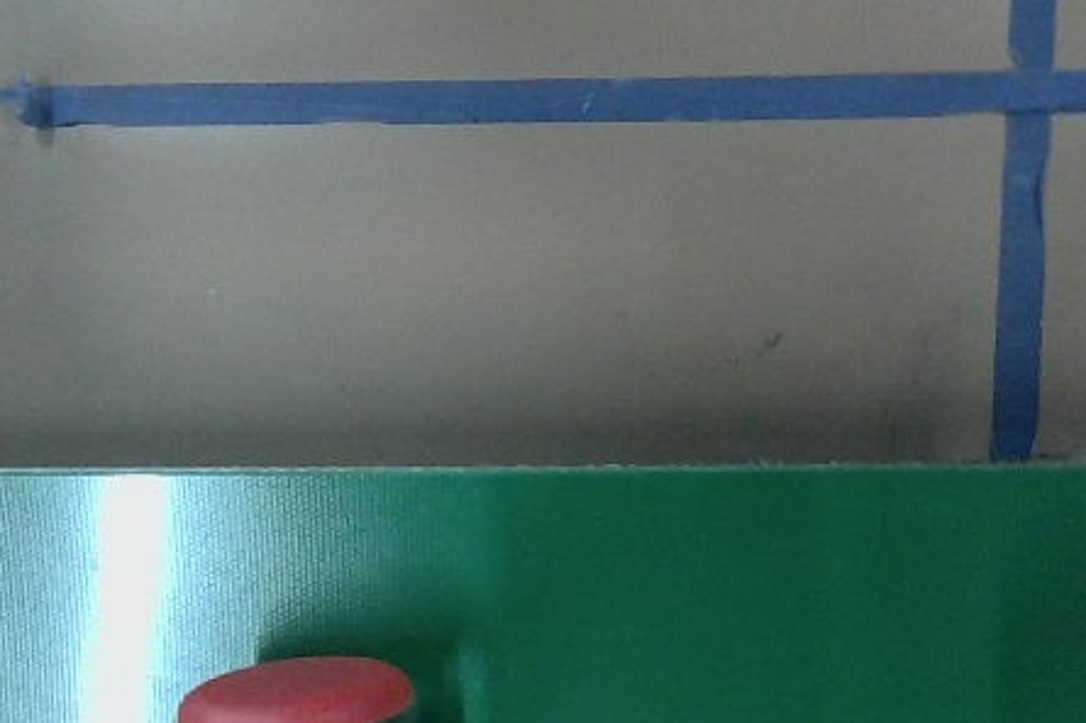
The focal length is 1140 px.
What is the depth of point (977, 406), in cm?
26.0
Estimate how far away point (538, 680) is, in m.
0.203
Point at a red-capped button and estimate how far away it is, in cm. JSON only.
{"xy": [294, 714], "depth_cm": 18.4}
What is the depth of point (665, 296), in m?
0.266
